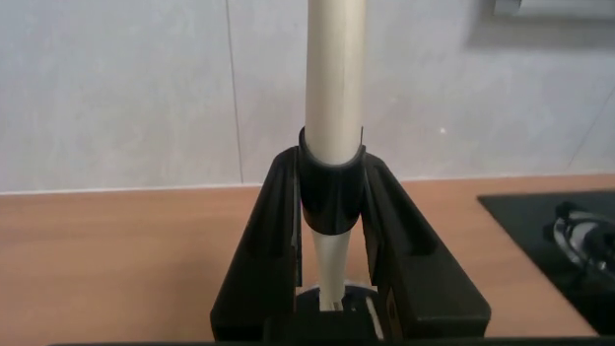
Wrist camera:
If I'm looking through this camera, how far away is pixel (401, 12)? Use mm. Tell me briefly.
From the lens, pixel (401, 12) is about 537 mm away.
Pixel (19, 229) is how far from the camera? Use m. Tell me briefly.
Along the camera's viewing axis, pixel (19, 229) is 0.516 m out.
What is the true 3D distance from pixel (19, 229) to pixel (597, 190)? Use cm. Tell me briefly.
The Euclidean distance from pixel (19, 229) to pixel (597, 190) measures 119.8 cm.
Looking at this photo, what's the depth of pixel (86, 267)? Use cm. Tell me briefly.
The distance from the camera to pixel (86, 267) is 46.8 cm.
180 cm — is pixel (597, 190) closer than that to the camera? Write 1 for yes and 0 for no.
1
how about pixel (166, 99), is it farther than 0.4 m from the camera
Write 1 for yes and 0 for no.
1
